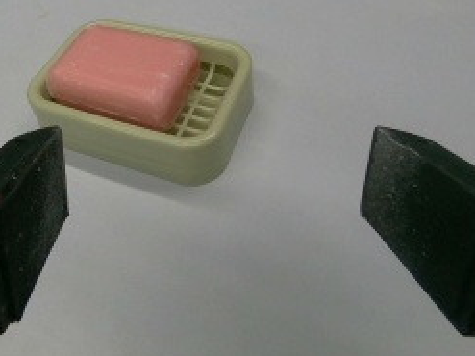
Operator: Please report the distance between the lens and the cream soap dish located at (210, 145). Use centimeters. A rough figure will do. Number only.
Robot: 21
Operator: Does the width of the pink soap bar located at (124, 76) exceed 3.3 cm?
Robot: Yes
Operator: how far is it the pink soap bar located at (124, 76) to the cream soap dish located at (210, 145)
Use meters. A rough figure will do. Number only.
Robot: 0.06
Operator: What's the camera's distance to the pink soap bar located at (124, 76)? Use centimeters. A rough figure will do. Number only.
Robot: 23
